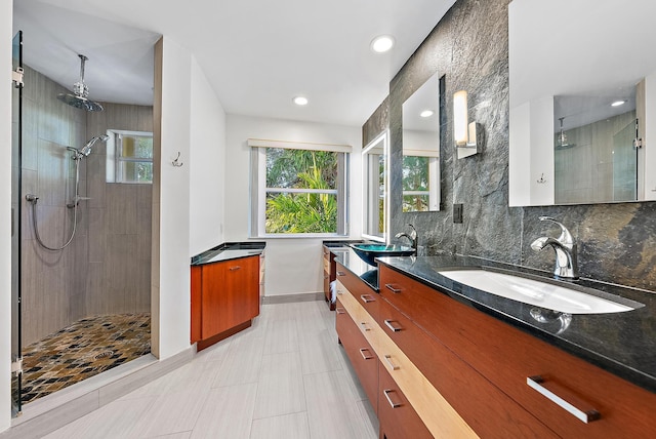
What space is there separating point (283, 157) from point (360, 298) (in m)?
2.62

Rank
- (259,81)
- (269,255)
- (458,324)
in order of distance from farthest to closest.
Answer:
(269,255)
(259,81)
(458,324)

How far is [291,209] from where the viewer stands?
3.71m

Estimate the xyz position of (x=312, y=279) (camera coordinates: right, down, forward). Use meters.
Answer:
(-0.22, 0.84, 3.57)

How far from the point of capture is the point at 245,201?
11.3 feet

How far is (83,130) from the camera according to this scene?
2.72 meters

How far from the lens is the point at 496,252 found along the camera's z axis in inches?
51.9

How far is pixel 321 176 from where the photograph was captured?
3791 mm

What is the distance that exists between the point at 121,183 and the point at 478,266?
3480 mm

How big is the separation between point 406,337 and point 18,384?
79.9 inches

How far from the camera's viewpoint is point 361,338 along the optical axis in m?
1.61

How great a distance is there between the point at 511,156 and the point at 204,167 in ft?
8.11

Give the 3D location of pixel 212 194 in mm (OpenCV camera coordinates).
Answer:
(-1288, -281, 2828)

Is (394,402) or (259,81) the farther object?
(259,81)

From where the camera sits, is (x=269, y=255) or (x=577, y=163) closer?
(x=577, y=163)

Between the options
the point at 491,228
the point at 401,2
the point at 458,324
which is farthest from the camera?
the point at 401,2

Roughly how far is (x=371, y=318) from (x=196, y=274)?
152 centimetres

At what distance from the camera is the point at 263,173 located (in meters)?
3.52

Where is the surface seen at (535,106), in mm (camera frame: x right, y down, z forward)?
(916, -500, 1117)

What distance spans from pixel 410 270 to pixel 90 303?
3444 mm

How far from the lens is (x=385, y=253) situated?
5.92 ft

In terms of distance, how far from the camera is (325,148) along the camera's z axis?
11.8 feet

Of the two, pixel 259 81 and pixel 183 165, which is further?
pixel 259 81
